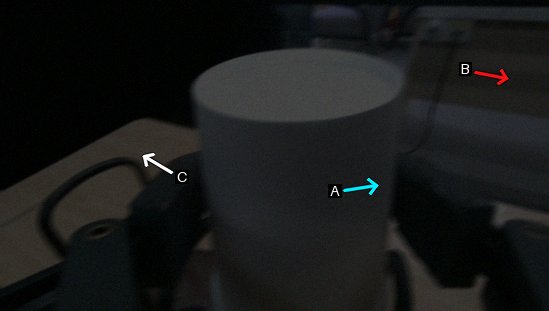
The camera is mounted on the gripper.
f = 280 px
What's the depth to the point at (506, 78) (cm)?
approx. 109.4 centimeters
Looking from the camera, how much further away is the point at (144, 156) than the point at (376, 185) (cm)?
approx. 35.7 centimeters
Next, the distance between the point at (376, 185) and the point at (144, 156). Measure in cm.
approx. 42.0 centimeters
